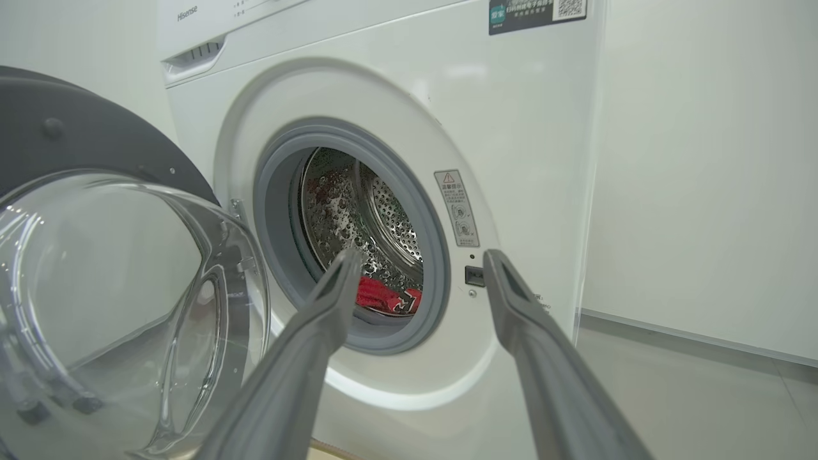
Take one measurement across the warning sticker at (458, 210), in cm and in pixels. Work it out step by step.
Actual span ≈ 7.6 cm
Endpoints: (446, 170), (470, 246)
Span in pixels = √((470 − 446)² + (246 − 170)²) = 80 px
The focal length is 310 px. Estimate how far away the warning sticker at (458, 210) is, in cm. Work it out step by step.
Distance = focal length × actual span / span in pixels = 310 × 7.6 / 80 = 29.4 cm
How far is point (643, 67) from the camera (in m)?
0.59
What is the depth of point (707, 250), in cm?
64.0
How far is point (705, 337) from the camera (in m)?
0.70
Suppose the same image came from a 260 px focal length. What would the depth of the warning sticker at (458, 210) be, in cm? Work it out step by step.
Distance = focal length × actual span / span in pixels = 260 × 7.6 / 80 = 24.7 cm
